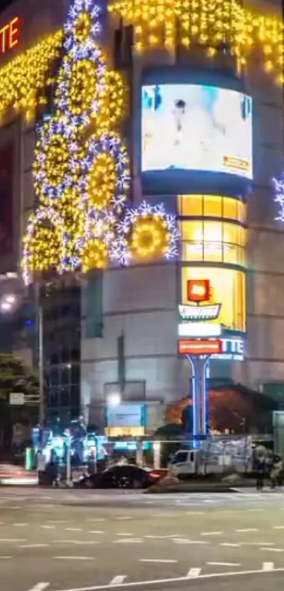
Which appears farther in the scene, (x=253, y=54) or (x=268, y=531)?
(x=253, y=54)

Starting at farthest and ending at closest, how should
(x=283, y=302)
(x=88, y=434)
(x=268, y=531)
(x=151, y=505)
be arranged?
(x=283, y=302) > (x=88, y=434) > (x=151, y=505) > (x=268, y=531)

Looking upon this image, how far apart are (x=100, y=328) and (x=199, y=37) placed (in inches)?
820

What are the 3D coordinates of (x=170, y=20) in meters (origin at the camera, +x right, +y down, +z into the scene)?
(1.90, -18.58, 67.75)

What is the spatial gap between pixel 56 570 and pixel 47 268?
5669cm

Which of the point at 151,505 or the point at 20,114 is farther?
the point at 20,114

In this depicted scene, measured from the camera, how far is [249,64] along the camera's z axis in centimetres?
6994

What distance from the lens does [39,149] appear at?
7262cm

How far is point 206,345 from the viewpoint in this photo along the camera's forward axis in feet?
193

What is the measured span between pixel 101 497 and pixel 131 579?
933 inches

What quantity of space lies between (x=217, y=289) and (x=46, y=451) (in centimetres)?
1738

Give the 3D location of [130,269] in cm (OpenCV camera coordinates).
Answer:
(-80, -172, 6712)

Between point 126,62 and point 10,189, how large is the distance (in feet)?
54.6

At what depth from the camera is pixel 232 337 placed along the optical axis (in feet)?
216

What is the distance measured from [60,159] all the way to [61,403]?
17.5 meters

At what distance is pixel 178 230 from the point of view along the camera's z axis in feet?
217

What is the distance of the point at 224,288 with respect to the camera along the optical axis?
66938mm

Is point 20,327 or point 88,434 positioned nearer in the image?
point 88,434

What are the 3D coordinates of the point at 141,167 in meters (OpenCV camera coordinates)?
(-0.05, -8.49, 66.62)

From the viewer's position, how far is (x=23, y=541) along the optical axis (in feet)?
63.6

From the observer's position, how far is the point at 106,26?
227 ft

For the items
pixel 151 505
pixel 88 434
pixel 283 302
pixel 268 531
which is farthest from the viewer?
pixel 283 302

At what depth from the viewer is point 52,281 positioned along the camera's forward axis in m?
71.5
